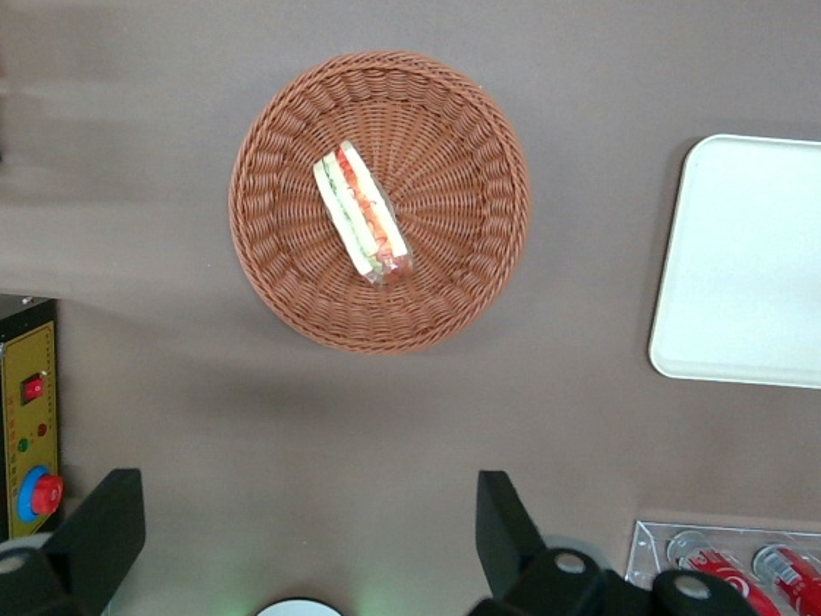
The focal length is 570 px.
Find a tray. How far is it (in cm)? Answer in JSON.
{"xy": [738, 315], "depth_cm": 62.6}
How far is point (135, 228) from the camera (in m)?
0.615
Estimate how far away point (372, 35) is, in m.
0.573
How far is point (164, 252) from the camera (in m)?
0.620
